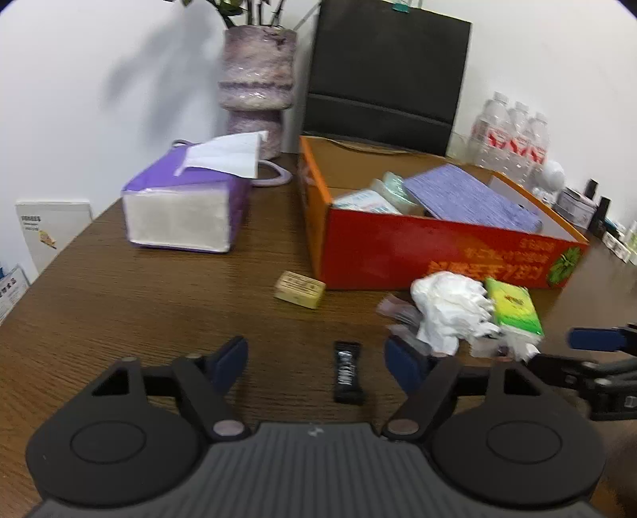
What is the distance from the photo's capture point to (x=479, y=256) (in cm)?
23.0

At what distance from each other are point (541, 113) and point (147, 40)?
90.2 cm

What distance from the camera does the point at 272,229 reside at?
0.304m

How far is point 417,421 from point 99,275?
265 mm

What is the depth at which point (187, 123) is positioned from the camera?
55.0 centimetres

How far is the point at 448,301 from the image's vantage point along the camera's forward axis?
0.198 m

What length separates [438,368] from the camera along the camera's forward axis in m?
0.089

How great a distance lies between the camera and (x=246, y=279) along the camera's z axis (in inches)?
9.27

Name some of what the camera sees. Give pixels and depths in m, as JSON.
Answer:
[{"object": "black sachet", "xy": [348, 373], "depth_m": 0.168}, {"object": "purple tissue pack", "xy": [183, 207], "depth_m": 0.227}, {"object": "small yellow box", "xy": [299, 289], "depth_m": 0.215}, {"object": "red cardboard box", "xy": [418, 255], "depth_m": 0.222}, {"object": "dark wood-grain table", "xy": [120, 303], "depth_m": 0.192}]

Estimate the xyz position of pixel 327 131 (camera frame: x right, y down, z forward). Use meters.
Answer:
(0.019, -0.229, 0.460)

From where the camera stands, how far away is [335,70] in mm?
402

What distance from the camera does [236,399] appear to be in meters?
0.149

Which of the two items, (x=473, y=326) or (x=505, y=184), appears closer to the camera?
(x=473, y=326)

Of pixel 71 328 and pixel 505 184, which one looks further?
pixel 505 184

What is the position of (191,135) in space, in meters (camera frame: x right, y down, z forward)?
(-0.274, -0.291, 0.567)

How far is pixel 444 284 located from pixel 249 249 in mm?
172

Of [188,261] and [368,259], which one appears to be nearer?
[368,259]

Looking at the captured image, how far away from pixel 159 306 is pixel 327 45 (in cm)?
44.3
